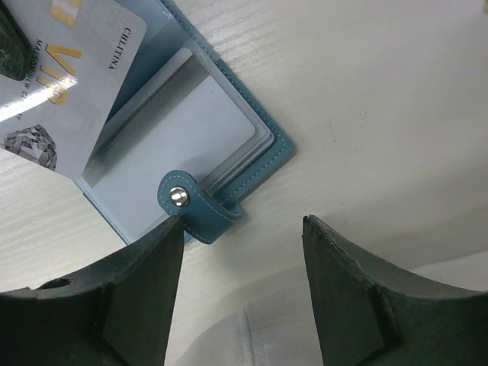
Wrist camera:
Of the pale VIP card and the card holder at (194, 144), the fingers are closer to the card holder.
